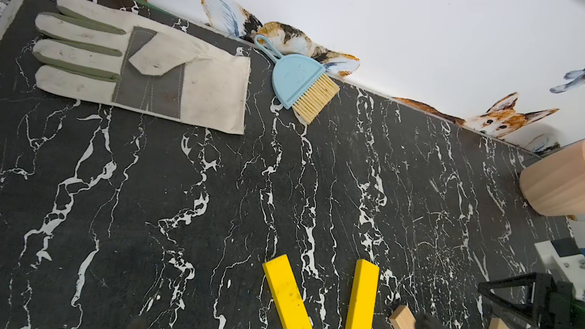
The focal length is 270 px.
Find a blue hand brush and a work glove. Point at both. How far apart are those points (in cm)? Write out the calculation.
Blue hand brush: pixel (304, 88), depth ≈ 44.3 cm
Work glove: pixel (182, 80), depth ≈ 36.9 cm
Offset in the image plane ≈ 17.0 cm
Depth offset = 44.3 - 36.9 = 7.4 cm
Total distance = sqrt(offset in the image plane^2 + depth offset^2) = sqrt(17.0^2 + 7.4^2) = 18.5 cm
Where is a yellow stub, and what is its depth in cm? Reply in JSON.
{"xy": [288, 299], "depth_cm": 31.4}
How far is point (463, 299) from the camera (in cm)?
43.5
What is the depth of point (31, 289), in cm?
24.5
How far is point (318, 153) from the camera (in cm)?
42.1
